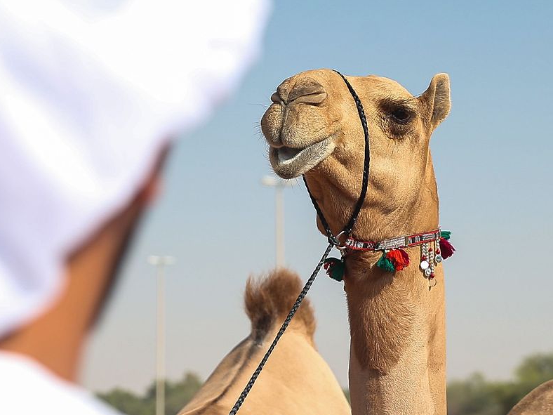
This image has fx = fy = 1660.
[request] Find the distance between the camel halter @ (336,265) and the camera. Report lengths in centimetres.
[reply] The z-distance from the camera to the camel halter @ (336,265) is 342.5 cm.
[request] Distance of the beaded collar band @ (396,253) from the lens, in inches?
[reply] The beaded collar band @ (396,253) lies at roughly 134.6 in from the camera.
